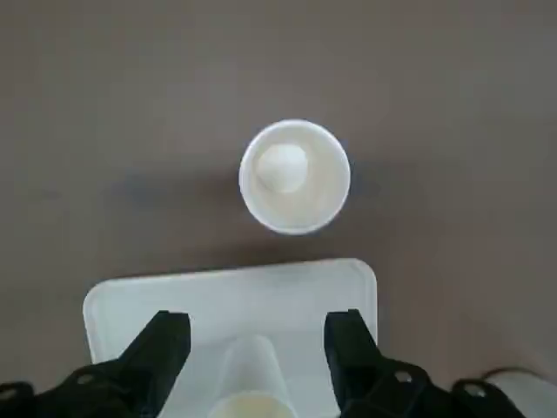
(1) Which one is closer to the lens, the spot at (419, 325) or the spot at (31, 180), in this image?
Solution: The spot at (31, 180), I think.
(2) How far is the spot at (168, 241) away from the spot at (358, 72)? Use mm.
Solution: 253 millimetres or so.
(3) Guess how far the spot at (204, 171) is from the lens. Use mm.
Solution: The depth is 333 millimetres.
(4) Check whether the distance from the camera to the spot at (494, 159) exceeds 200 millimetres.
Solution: Yep
